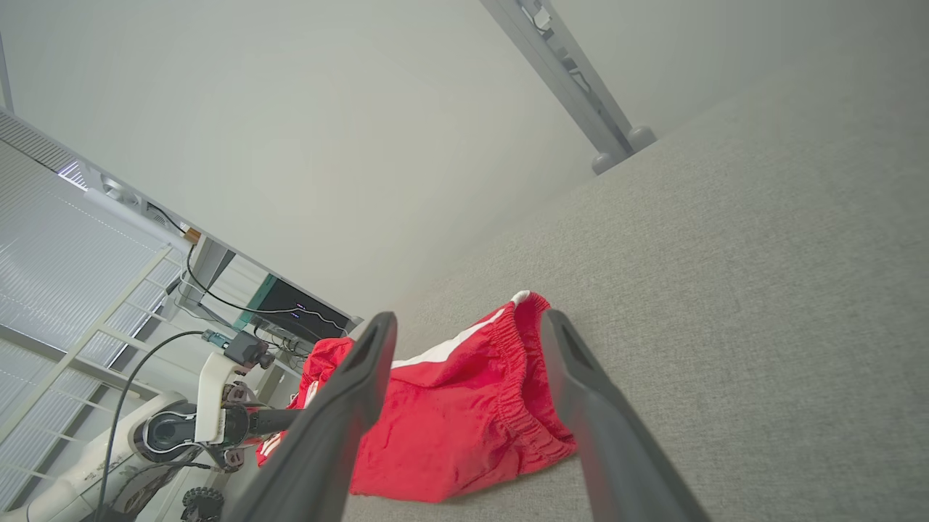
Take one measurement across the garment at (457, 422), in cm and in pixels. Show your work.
True span ≈ 12.3 cm
Edge pixels: (434, 347), (478, 489)
Span in the image = √((478 − 434)² + (489 − 347)²) = 149 px
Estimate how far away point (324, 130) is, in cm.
72.2
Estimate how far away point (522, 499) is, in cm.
21.9
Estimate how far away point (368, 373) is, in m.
0.080
